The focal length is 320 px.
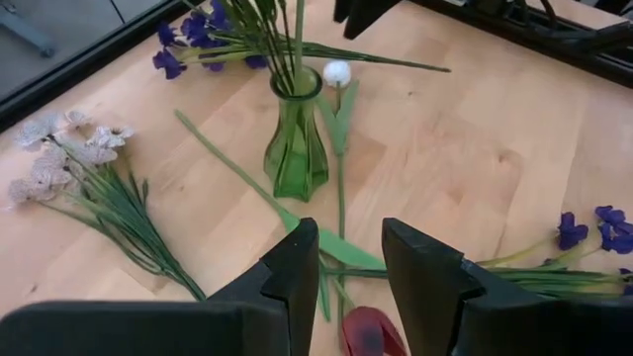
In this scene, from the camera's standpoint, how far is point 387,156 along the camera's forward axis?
351mm

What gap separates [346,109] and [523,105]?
23.1 cm

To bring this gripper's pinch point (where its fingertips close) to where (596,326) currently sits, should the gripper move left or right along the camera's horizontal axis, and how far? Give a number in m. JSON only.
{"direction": "right", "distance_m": 0.020}

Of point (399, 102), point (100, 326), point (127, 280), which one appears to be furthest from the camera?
point (399, 102)

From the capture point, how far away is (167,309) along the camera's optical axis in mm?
35

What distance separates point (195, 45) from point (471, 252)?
0.385 meters

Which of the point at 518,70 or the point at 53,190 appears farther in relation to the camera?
the point at 518,70

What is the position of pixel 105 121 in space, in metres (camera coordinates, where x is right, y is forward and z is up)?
(-0.237, 0.352, 0.067)

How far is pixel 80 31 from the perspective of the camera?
1.729 metres

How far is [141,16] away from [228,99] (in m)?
0.191

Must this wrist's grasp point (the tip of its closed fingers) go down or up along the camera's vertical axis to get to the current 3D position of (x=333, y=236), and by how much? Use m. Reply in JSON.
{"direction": "down", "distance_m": 0.032}

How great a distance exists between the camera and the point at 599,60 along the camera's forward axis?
43.7 centimetres

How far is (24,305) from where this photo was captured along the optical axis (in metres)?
0.253

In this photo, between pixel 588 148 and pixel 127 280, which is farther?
pixel 588 148

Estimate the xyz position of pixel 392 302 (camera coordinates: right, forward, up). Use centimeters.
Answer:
(6.2, 27.3, -10.3)

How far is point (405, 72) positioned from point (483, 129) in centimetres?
12.3

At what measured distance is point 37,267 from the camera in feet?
0.882

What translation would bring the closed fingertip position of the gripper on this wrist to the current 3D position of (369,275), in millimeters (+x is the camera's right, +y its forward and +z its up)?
(34, 173, -64)

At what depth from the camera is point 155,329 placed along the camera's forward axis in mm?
35

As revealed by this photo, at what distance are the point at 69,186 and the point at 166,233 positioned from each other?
0.114 m

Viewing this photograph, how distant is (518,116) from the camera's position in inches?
15.50

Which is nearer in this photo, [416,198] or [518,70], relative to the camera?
[416,198]

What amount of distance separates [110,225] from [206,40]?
0.240 m

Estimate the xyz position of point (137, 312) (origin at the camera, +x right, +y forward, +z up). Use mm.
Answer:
(-20, 35, -14)

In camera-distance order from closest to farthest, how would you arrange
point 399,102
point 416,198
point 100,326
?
point 100,326, point 416,198, point 399,102

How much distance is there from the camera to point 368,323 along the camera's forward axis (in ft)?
0.807

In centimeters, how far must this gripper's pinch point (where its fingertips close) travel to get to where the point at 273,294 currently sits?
5.3
